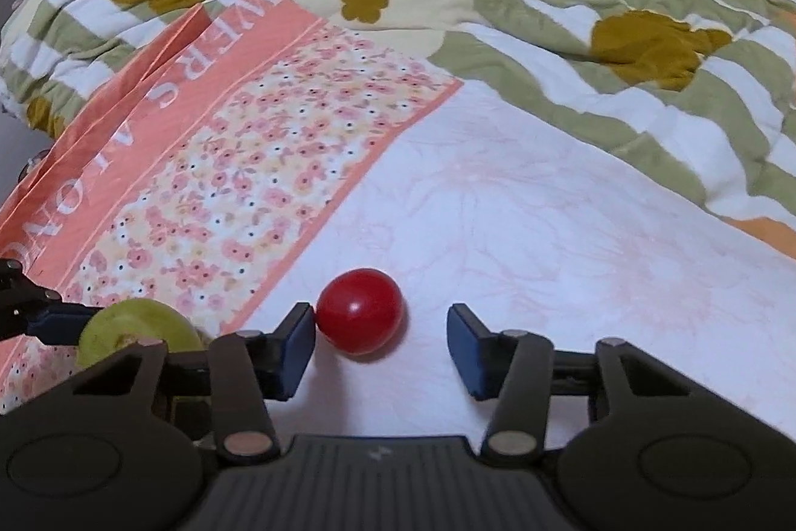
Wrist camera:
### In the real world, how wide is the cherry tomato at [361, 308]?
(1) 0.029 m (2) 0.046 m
(1)

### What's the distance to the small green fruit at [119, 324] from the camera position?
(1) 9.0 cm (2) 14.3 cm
(2)

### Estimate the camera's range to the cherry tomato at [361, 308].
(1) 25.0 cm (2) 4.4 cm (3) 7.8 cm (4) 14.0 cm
(4)

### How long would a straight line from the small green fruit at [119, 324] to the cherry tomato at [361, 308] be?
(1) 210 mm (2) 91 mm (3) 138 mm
(2)

